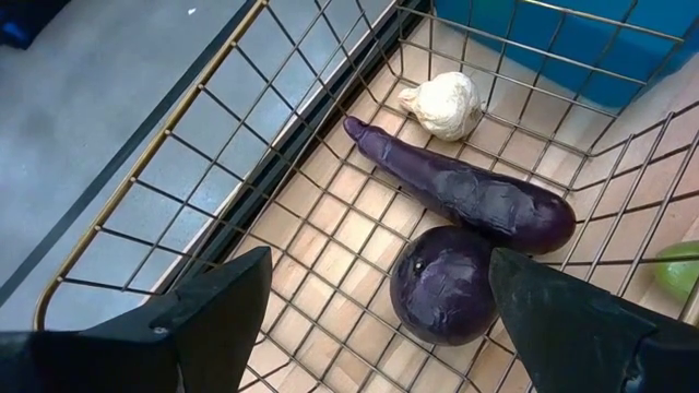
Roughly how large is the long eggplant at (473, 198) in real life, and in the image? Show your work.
Physical span ≈ 13.3 cm
Edges: (371, 160), (572, 236)
Apparent span = √((572 − 371)² + (236 − 160)²) = 215 px
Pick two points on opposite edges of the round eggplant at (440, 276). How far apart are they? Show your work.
Physical span ≈ 6.5 cm
Edges: (438, 227), (445, 345)
Apparent span = √((445 − 438)² + (345 − 227)²) = 118 px
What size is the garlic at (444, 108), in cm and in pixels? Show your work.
Physical span ≈ 4.3 cm
Edges: (417, 120), (477, 94)
Apparent span = √((477 − 417)² + (120 − 94)²) = 65 px
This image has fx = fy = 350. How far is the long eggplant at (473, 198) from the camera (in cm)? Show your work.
Distance from the camera = focal length × physical span / apparent span = 350 × 13.3 / 215 = 21.7 cm
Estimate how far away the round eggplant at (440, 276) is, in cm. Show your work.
Distance from the camera = focal length × physical span / apparent span = 350 × 6.5 / 118 = 19.3 cm
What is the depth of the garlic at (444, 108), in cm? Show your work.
Distance from the camera = focal length × physical span / apparent span = 350 × 4.3 / 65 = 23.2 cm
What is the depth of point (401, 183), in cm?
23.9
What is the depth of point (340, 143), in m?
0.288
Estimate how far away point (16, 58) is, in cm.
196.1
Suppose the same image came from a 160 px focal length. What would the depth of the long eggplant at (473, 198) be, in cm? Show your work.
Distance from the camera = focal length × physical span / apparent span = 160 × 13.3 / 215 = 9.9 cm
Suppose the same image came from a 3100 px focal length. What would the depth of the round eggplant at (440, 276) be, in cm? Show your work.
Distance from the camera = focal length × physical span / apparent span = 3100 × 6.5 / 118 = 170.8 cm
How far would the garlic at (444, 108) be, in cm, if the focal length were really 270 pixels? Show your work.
Distance from the camera = focal length × physical span / apparent span = 270 × 4.3 / 65 = 17.9 cm
